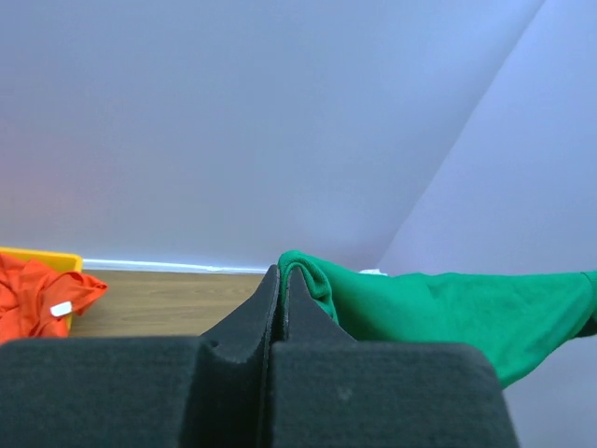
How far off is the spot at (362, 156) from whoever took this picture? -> 92.7 centimeters.
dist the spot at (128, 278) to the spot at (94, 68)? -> 41.9 centimeters.
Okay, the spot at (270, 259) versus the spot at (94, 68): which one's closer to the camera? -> The spot at (94, 68).
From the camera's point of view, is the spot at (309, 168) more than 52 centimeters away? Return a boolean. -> True
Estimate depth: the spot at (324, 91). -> 77.9 centimeters.
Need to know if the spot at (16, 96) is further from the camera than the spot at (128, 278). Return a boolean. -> False
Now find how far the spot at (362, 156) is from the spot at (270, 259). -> 36.9 centimeters.
